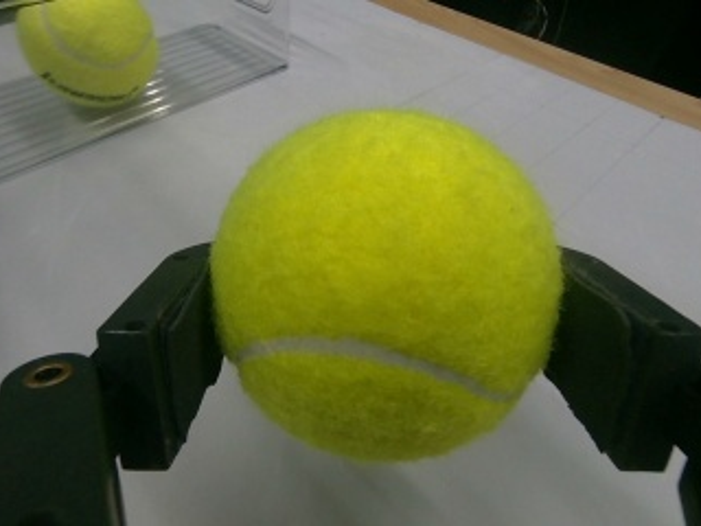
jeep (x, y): no jeep in this image
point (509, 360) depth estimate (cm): 7
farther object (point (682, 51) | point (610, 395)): point (682, 51)
